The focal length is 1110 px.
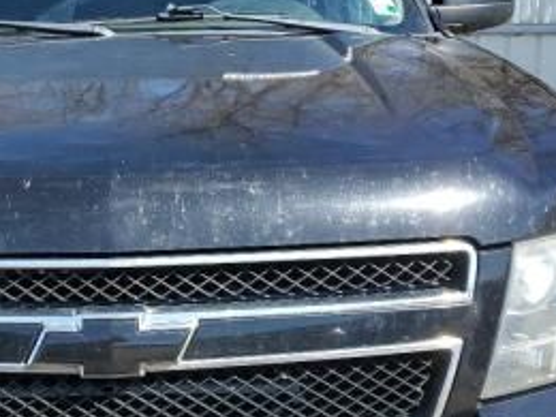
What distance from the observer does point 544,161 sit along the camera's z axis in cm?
197

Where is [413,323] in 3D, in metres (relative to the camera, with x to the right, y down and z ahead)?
(0.21, 0.18, 1.78)

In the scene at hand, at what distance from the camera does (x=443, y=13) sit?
11.0 feet

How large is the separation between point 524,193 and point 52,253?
78 centimetres

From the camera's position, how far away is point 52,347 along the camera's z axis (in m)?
1.66

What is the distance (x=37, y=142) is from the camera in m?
1.82

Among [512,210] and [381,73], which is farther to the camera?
[381,73]

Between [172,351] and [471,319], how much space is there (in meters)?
0.49

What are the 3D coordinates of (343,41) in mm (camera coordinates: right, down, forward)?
(150, -392, 2666)

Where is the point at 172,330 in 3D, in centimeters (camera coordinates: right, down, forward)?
(-16, 19, 168)

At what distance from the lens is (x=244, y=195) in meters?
1.73

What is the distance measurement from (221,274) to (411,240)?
0.31 meters

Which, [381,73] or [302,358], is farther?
[381,73]

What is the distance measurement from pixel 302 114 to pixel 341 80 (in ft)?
0.92

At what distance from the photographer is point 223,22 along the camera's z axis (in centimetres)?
283

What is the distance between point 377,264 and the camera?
5.83ft

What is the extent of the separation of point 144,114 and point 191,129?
107 mm

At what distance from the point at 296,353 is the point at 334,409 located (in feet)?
0.45

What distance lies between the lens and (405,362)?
182 centimetres

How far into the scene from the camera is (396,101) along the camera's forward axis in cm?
211
